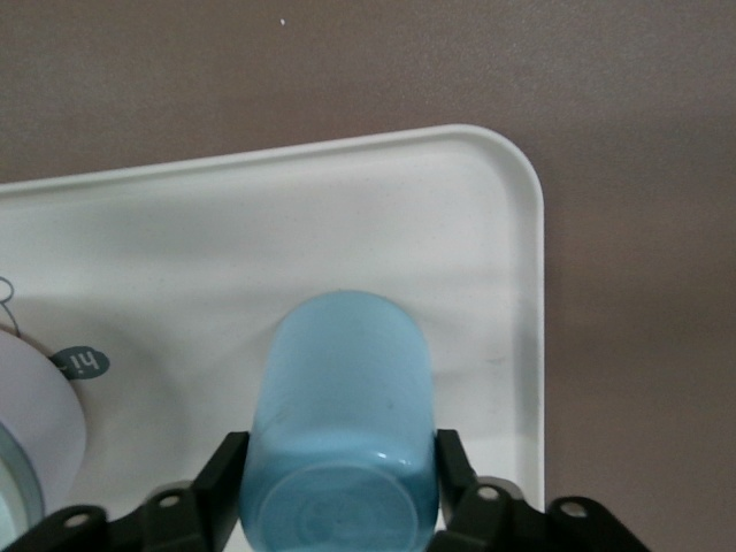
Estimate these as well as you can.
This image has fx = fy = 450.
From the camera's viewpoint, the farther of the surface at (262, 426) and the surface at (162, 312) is the surface at (162, 312).
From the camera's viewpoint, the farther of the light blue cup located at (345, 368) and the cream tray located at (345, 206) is the cream tray.
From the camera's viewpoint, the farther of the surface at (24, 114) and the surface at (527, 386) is the surface at (527, 386).
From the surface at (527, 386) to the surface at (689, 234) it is 9.5 cm.
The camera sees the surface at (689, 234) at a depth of 18.6 cm.
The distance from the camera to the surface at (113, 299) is 18.5 cm.
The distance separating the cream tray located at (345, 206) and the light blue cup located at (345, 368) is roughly 6.6 cm.
